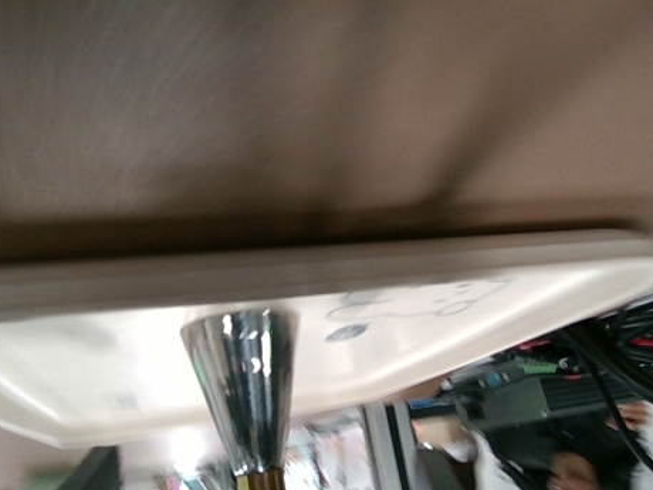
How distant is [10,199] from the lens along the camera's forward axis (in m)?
0.089

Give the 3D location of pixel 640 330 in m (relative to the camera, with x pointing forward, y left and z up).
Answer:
(0.335, -0.188, -0.052)

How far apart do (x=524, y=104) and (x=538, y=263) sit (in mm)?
64

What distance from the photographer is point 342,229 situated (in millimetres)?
129

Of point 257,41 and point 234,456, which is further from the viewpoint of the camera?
point 234,456

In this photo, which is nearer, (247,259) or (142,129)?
(142,129)

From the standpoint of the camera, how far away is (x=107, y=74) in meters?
0.067

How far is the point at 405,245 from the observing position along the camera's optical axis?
13.4 centimetres

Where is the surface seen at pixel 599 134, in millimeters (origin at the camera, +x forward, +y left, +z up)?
(107, -51, 21)

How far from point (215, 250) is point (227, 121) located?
49 millimetres

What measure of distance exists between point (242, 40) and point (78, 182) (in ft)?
0.131

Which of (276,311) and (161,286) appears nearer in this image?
(161,286)

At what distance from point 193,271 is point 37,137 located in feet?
0.153

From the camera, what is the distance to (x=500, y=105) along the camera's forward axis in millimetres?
91

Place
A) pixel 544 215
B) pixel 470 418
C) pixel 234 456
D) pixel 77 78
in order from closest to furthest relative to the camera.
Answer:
pixel 77 78 < pixel 544 215 < pixel 234 456 < pixel 470 418

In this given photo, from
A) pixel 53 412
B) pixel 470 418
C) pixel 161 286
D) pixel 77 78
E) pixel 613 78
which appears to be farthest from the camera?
pixel 470 418

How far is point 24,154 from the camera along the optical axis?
79 mm

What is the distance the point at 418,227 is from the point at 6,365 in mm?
145

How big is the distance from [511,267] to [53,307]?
0.351 ft

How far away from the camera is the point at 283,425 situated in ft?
0.582

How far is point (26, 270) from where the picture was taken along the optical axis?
10.8 centimetres

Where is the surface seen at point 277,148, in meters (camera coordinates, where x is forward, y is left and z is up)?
(0.090, 0.008, 0.016)

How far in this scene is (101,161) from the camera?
84mm
